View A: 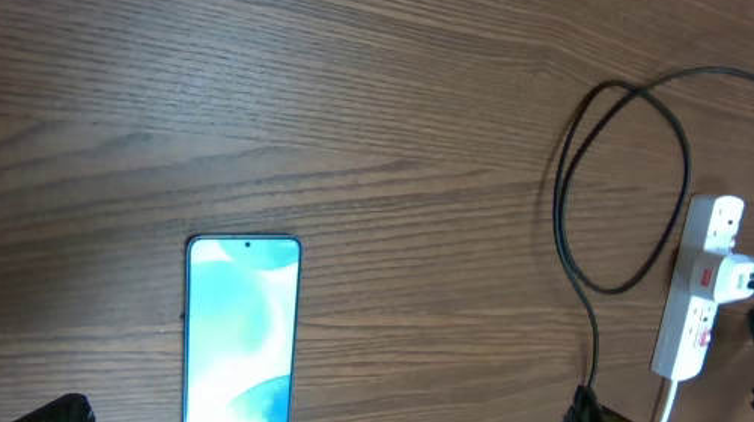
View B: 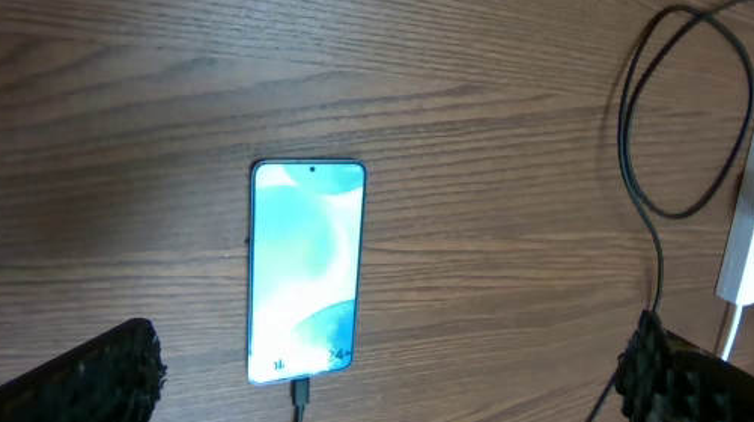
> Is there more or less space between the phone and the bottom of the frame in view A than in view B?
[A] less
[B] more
[A] less
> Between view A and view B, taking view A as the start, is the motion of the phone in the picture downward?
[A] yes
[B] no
[B] no
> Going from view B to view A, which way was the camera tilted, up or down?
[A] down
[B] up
[B] up
